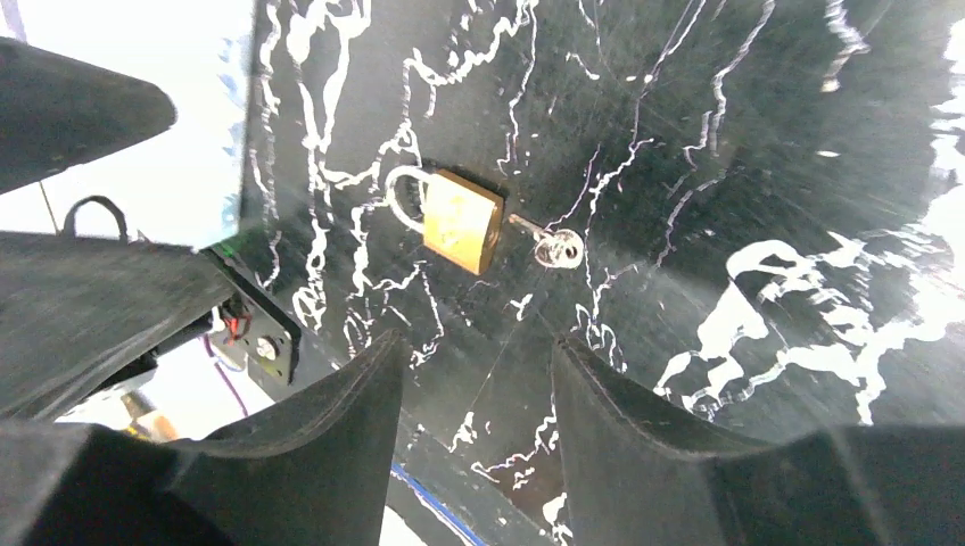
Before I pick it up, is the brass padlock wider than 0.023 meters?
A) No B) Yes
B)

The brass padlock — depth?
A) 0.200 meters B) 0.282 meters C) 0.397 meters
A)

